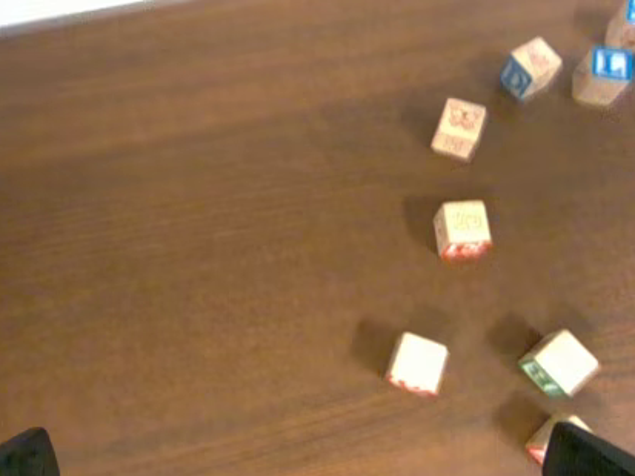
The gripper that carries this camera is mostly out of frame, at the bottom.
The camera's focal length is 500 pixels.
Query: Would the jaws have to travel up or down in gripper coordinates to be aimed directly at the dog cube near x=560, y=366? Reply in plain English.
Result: To aim directly at the dog cube near x=560, y=366, the end effector must shift, in its own frame, down.
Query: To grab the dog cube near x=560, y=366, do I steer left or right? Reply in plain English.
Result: To bring the tool in line with the dog cube near x=560, y=366, nudge it right.
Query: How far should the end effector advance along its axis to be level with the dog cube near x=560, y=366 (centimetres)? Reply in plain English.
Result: Along where the gripper points, the separation between its tips and the dog cube near x=560, y=366 is 19.5 centimetres.
